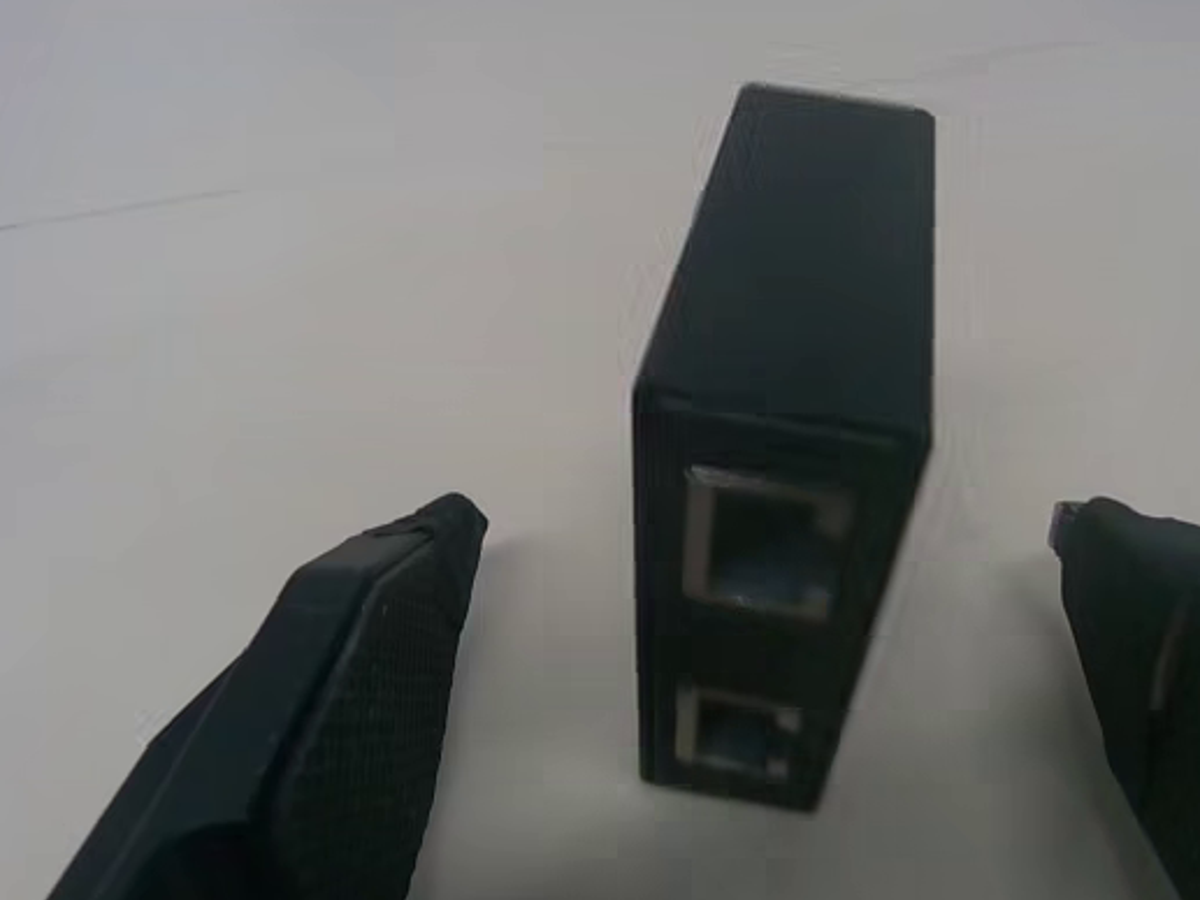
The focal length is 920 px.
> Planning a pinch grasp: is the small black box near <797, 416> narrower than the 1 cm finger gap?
no
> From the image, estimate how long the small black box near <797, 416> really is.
about 7.4 cm
